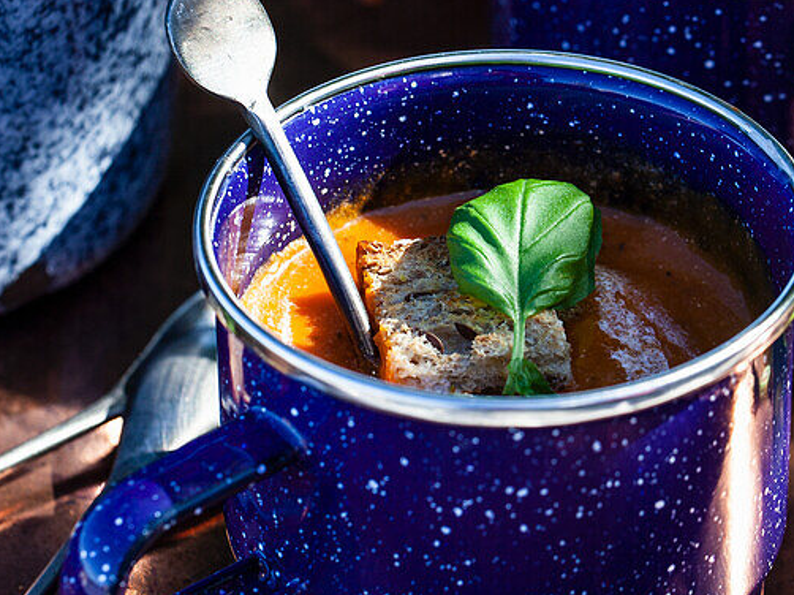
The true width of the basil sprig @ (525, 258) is 0.8in.
